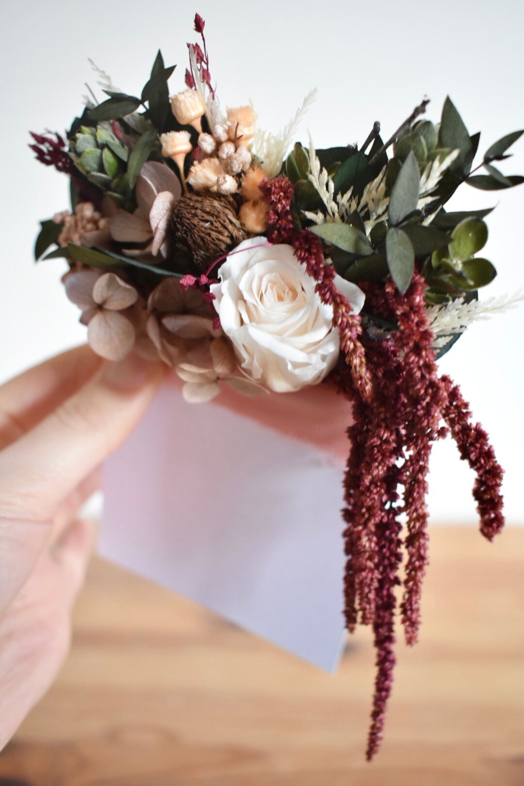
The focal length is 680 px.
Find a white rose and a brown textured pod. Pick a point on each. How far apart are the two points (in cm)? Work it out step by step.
White rose: at (276, 316), depth ~ 16.2 cm
Brown textured pod: at (205, 228), depth ~ 16.9 cm
Gap in the image plane ~ 2.9 cm
Depth gap = 16.9 - 16.2 = 0.7 cm
Straight-line distance = sqrt(gap in the image plane**2 + depth gap**2) = sqrt(2.9**2 + 0.7**2) = 3.0 cm
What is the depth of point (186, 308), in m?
0.19
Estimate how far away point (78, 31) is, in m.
0.24
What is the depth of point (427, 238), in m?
0.15
